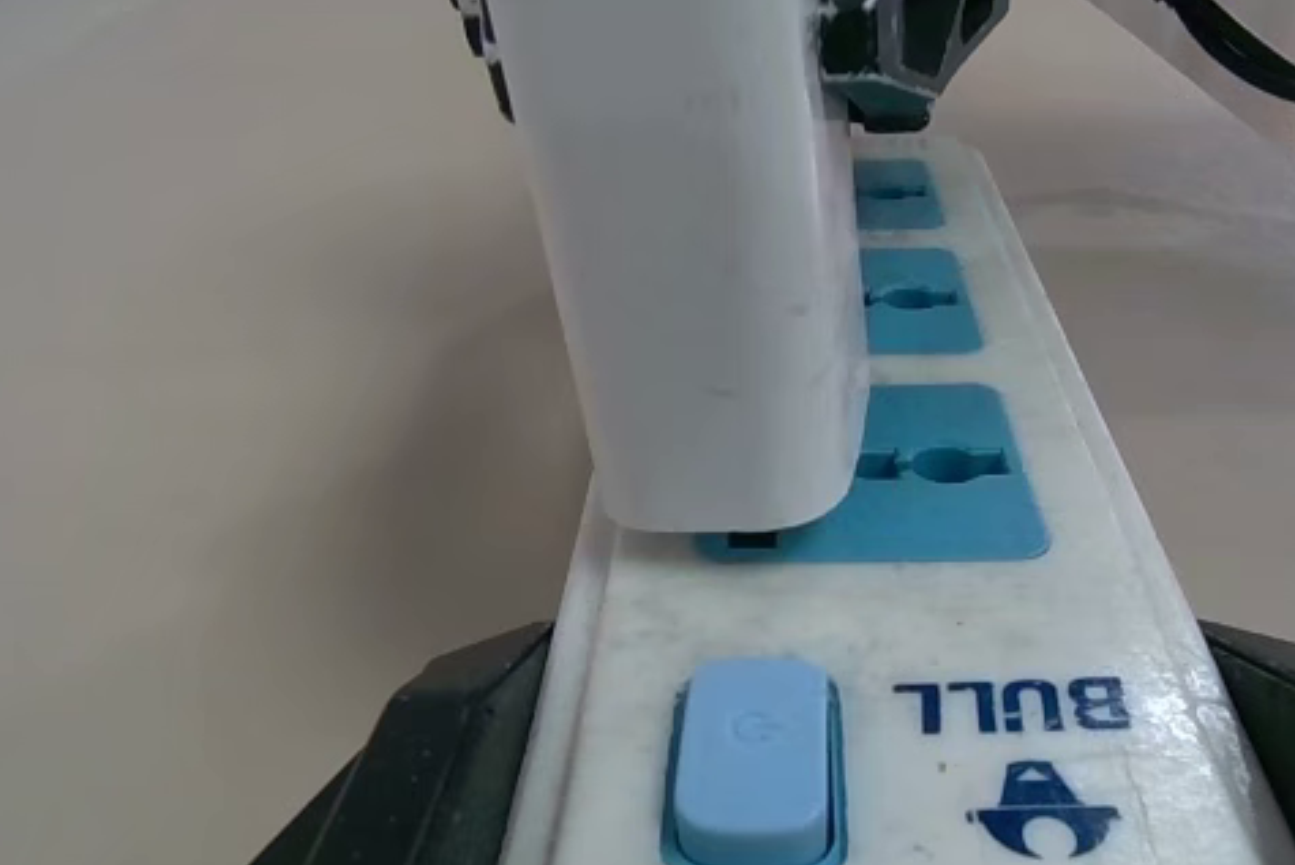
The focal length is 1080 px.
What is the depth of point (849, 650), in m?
0.089
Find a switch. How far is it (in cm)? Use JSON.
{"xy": [753, 773], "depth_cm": 7.5}
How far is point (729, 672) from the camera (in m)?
0.083
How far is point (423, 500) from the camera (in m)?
0.165
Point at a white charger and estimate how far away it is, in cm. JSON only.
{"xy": [680, 225], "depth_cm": 7.7}
